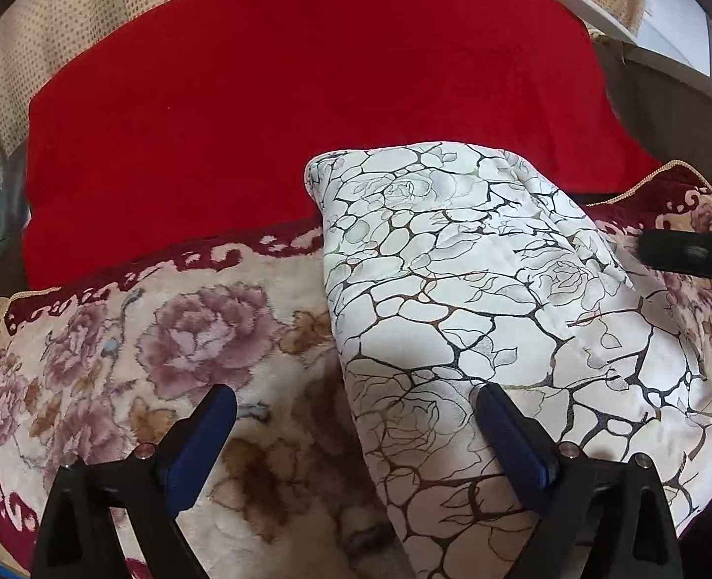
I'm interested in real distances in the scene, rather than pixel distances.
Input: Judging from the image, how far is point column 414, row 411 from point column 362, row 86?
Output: Estimated: 45.0 cm.
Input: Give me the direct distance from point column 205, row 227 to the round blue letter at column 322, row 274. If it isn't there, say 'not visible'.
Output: not visible
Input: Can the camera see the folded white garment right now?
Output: yes
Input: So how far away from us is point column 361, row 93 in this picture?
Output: Maybe 39.2 cm.
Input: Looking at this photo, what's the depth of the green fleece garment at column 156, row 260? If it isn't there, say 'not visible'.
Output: not visible
